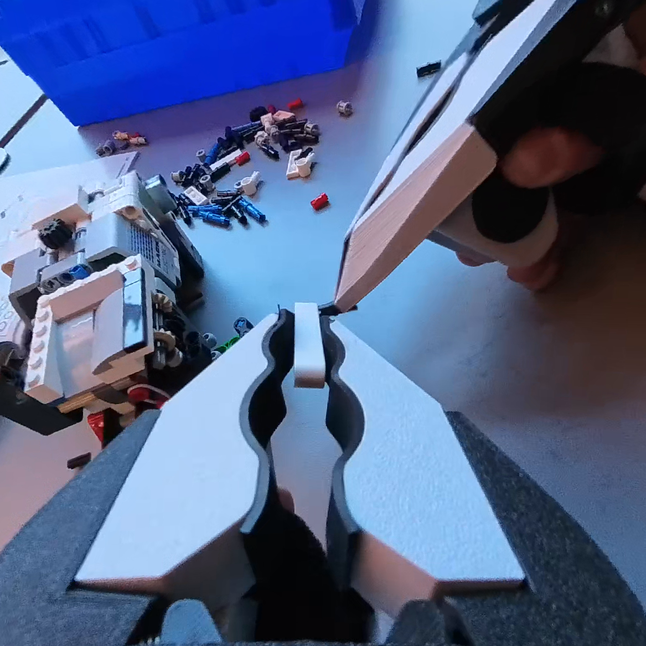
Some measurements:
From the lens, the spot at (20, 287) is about 7.4 inches away.
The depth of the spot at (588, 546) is 2.6 inches.
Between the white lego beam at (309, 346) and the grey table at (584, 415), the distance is 4.2 inches.
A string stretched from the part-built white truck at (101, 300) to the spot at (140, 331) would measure 1.3 inches.
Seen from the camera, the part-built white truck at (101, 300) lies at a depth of 6.8 inches.
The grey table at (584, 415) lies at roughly 6.2 inches from the camera.
